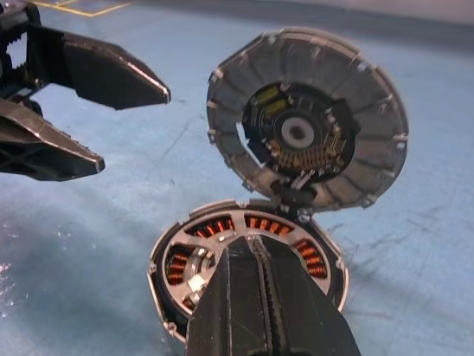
Q: I need the width of the lid at 309,125. Measure in mm.
A: I'd estimate 88 mm.
Q: From the camera, how far is the lid at 309,125 (mm)?
A: Somewhere near 154 mm.
